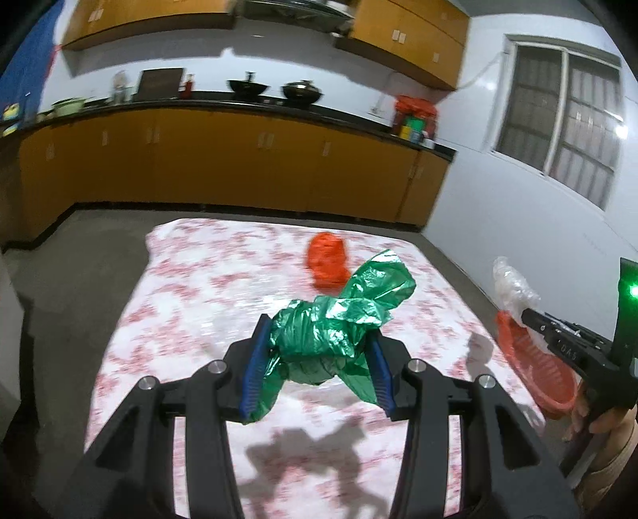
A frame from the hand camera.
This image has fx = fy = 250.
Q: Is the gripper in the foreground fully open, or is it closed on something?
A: It is closed on a crumpled green plastic bag.
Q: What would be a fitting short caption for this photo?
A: Gripper holding a bag in a kitchen
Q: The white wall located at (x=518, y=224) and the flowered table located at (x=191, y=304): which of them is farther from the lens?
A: white wall
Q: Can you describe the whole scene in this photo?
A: A black gripper holds a shiny green plastic bag over a table with a pink and white patterned cover, where a crumpled orange item also lies. On the right, a hand is near another black device and an orange basket. Behind the table, wooden kitchen cabinets and a dark countertop with pans curve along white walls, with a barred window to the right.
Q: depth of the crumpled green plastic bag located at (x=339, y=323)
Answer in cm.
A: 9.5
